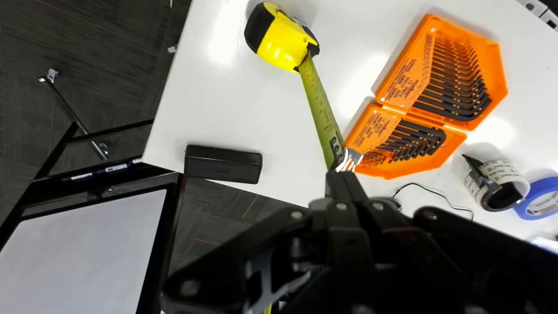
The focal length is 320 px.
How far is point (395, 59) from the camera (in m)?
0.450
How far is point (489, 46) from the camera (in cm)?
43.4
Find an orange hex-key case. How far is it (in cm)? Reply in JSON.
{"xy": [492, 65], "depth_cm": 45.4}
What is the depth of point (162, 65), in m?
1.534
